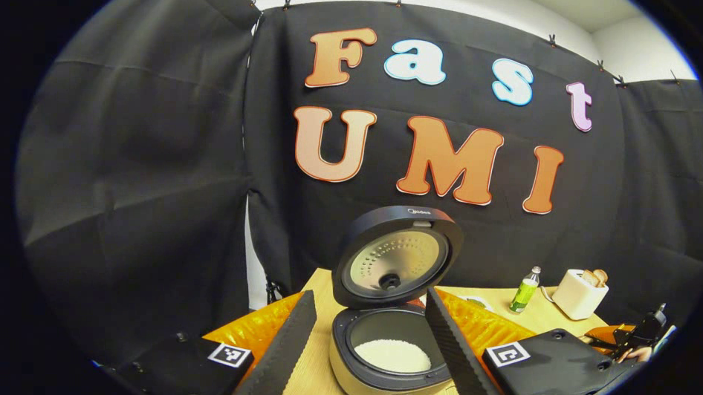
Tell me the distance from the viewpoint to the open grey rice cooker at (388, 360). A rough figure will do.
37 centimetres

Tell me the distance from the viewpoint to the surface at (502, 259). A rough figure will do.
81 centimetres

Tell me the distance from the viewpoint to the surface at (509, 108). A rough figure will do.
71 centimetres

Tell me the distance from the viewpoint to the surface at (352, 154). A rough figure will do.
86 centimetres

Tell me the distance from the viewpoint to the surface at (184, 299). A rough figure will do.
61 centimetres

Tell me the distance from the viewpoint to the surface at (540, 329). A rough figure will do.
46 centimetres

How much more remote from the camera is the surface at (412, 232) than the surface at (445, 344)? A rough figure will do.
28 centimetres

